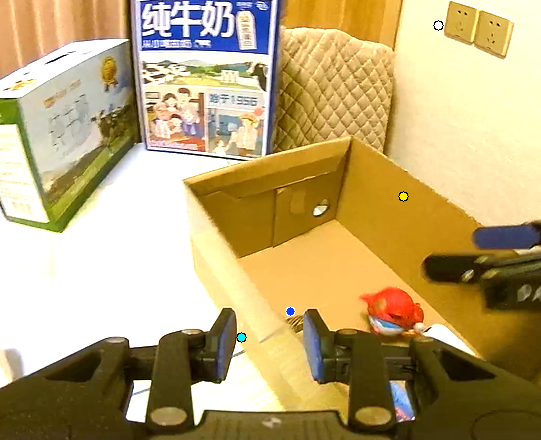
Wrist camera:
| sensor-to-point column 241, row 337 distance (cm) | 30.7 |
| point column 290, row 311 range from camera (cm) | 35.8 |
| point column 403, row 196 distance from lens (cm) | 36.0 |
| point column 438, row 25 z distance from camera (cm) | 66.5 |
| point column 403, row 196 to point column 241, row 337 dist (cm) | 22.3 |
